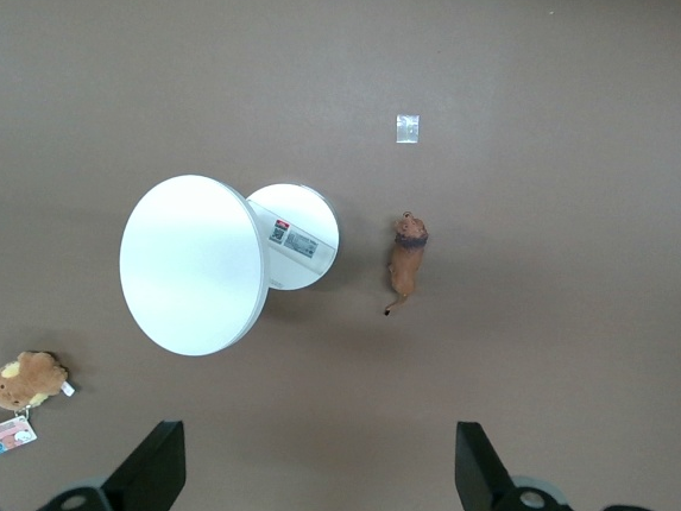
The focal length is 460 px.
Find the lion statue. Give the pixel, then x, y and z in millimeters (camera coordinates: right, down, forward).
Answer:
[407,264], at (70, 9, 482)

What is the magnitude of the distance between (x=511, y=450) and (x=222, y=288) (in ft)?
1.551

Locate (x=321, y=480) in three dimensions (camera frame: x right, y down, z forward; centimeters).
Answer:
(-2.5, 29.3, 59.5)

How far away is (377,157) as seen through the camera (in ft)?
1.698

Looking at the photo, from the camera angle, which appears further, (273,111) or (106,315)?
(106,315)

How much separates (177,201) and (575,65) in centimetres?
44.5

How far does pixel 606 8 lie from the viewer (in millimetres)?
481

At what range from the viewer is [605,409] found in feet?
1.852

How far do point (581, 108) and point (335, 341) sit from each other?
386 mm

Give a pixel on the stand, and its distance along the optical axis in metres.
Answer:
(193, 266), 0.292 metres

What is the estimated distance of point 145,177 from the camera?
529mm

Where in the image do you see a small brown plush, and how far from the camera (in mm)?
(25, 378), 550 mm

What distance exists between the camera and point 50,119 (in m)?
0.520

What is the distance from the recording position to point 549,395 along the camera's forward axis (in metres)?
0.563

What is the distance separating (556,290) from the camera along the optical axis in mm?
539

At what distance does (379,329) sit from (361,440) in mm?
150

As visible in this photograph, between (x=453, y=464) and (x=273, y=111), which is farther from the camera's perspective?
(x=453, y=464)

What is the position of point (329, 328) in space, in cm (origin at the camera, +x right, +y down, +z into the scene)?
(-1.3, 8.8, 55.7)

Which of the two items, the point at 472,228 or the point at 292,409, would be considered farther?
the point at 292,409

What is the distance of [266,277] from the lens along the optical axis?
288 mm
